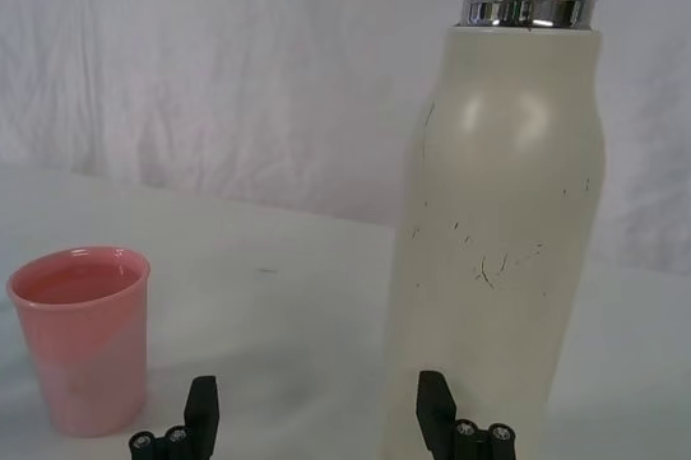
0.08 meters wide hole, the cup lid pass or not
Yep

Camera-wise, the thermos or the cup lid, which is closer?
The thermos

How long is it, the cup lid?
0.099 meters

